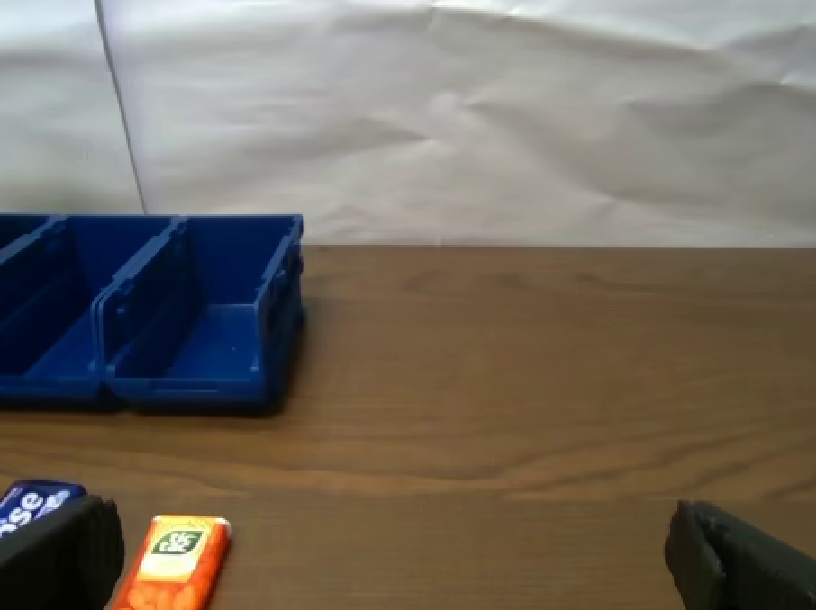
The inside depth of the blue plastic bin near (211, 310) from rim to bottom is 7.9 centimetres.
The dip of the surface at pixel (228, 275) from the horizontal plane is 84 degrees.
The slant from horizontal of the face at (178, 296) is 89 degrees.
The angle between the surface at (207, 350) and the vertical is 90 degrees.
